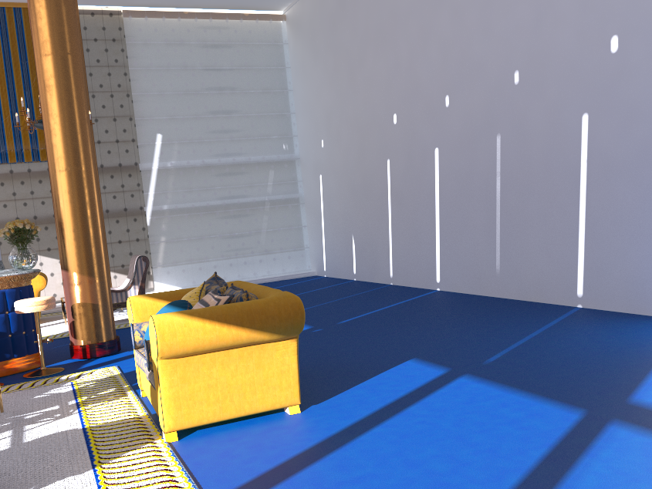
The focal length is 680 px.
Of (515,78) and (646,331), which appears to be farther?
(515,78)

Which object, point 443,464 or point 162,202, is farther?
point 162,202

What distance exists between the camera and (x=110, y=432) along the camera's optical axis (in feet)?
15.6

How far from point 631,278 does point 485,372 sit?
2636mm

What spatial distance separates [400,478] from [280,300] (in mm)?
1563

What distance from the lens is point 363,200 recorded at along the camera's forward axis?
41.1 feet

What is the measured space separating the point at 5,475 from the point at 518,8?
7.16m

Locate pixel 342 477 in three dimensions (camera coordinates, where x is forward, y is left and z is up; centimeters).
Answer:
(353, -9, -120)

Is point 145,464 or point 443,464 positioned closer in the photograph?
point 443,464

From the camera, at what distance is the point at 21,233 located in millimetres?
7435

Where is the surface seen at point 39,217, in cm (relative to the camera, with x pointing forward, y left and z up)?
(1335, 550, 53)

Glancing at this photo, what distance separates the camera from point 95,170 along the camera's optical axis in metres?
7.85

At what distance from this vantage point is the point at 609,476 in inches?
125

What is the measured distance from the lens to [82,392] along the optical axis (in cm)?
606

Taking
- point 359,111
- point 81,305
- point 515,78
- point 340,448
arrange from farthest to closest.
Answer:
point 359,111 > point 515,78 > point 81,305 > point 340,448

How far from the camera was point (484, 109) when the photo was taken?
8.93 meters

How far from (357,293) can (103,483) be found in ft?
24.9

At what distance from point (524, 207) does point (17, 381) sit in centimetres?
602

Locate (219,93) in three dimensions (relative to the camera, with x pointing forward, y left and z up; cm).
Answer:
(1453, 224, 318)

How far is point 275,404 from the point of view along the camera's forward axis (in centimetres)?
467

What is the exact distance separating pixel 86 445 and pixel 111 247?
32.2 ft

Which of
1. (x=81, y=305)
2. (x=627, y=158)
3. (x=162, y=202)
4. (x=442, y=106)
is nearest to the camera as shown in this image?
(x=627, y=158)

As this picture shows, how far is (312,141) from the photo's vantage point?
14.5 metres
